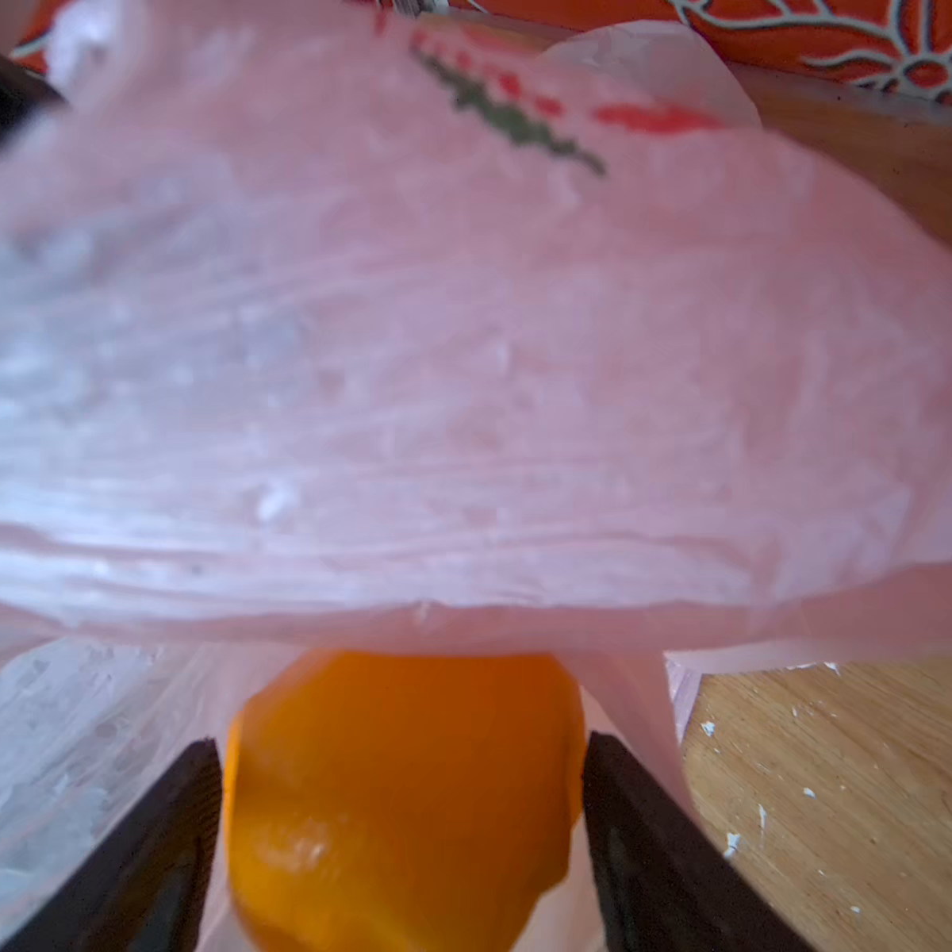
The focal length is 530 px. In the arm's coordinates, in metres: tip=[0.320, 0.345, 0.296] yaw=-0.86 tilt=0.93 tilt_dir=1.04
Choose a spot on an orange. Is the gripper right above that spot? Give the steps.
Orange: pixel (401, 817)
Spot straight below the gripper: (408, 768)
Error right in the image ≈ 0.005 m
Error up in the image ≈ -0.005 m
Image right, in the arm's axes = (cos(yaw), sin(yaw)) = (cos(-0.86), sin(-0.86)) = (0.652, -0.758)
Image up, in the arm's axes = (-sin(yaw), cos(yaw)) = (0.758, 0.652)
Move = error right · image right + error up · image up = 0.005 · (0.652, -0.758) + (-0.005) · (0.758, 0.652) = (-0.001, -0.007) m
Target = tip + move = (0.320, 0.345) + (-0.001, -0.007) = (0.319, 0.338) m
Distance to move = √((-0.001)² + (-0.007)²) = 0.007 m
Lined up (within 0.02 m)? 0.007 < 0.02, so yes
